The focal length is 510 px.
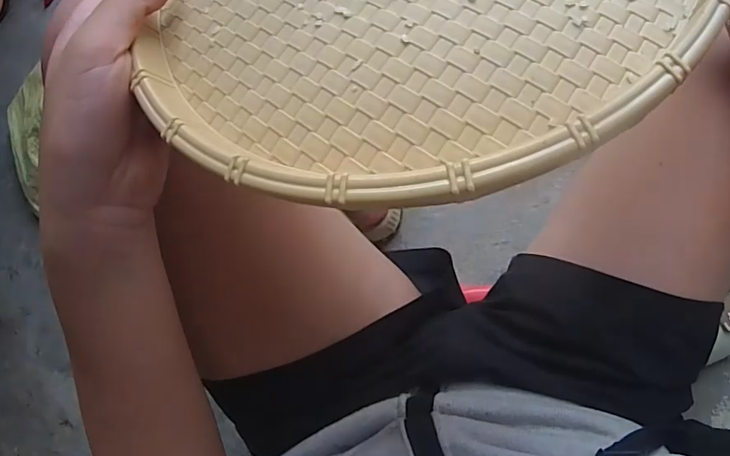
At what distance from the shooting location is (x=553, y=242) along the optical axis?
0.385 meters

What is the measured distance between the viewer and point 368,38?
171 mm

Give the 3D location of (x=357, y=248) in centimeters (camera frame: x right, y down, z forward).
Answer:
(-0.6, 1.5, 38.2)

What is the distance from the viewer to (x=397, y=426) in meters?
0.282

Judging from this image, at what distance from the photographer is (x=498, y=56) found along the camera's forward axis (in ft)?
0.507

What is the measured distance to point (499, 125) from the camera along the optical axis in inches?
5.94

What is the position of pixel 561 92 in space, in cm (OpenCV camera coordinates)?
(6.1, -4.2, 14.7)

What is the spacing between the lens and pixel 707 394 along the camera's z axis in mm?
576

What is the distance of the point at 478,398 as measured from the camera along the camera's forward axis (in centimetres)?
31.2

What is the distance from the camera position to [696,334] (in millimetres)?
321

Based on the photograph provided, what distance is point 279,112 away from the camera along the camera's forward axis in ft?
0.580

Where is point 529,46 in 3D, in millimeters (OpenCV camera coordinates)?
(53, -59, 152)
